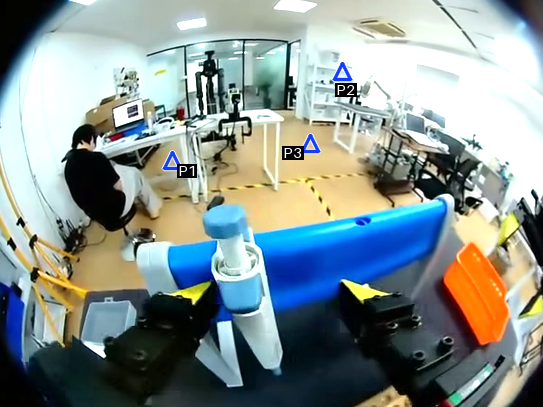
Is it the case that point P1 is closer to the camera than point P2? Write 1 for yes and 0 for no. 1
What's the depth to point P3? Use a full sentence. Seen from the camera, point P3 lies at a depth of 3.09 meters.
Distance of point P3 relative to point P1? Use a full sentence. Measured in 3D, the distance from point P1 to point P3 is 2.26 meters.
